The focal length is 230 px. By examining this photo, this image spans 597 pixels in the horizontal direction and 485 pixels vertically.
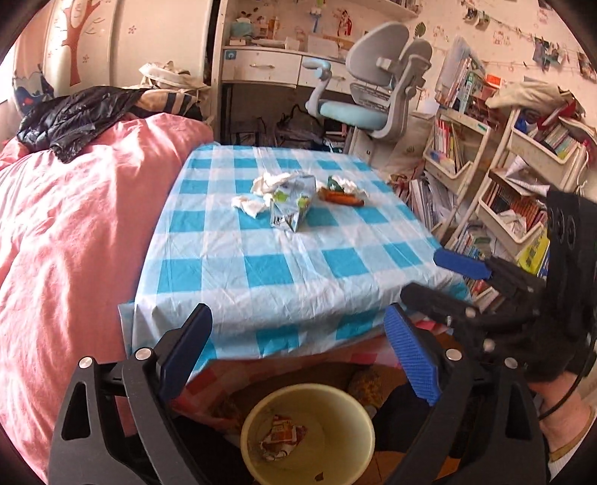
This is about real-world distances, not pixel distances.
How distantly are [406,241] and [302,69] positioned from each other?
1.121 metres

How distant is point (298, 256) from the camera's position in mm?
315

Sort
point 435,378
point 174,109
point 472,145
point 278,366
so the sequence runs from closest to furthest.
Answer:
1. point 435,378
2. point 278,366
3. point 174,109
4. point 472,145

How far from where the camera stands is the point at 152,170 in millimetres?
387

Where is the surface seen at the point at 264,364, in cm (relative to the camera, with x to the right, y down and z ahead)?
(-6.3, 22.5, 38.3)

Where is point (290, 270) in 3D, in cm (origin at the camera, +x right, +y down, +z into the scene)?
(-1.0, 3.6, 29.3)

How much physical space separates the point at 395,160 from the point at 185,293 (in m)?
1.113

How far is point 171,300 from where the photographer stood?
0.736ft

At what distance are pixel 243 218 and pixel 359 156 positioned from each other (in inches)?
47.01

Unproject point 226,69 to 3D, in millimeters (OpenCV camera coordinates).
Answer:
(-371, -903, 917)

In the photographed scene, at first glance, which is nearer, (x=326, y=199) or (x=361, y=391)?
(x=326, y=199)

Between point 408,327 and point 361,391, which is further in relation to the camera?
point 361,391

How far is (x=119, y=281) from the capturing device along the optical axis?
0.741ft

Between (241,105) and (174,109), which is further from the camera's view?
(241,105)

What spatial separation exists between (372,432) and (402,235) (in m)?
0.354

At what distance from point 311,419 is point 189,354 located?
1.754 ft

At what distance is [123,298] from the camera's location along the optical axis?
0.716 feet

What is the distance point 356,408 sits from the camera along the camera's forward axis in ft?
1.008

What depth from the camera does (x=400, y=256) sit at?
0.347 meters

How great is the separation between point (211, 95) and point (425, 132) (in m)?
1.069

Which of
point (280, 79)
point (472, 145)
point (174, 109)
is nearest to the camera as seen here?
point (174, 109)

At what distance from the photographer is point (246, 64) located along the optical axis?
920mm

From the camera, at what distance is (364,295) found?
0.915 feet
